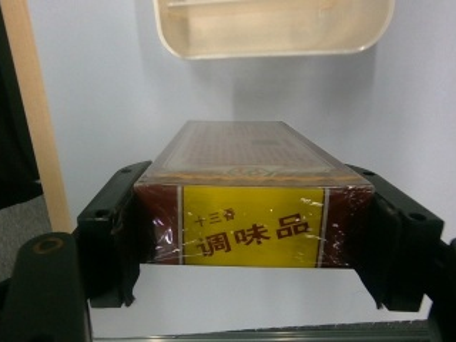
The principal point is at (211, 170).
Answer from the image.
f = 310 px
Prompt: where is the yellow label relative to the camera? answer as x, y, z in millimetres, using x right, y forward, z up.
Response: (9, 67, -12)

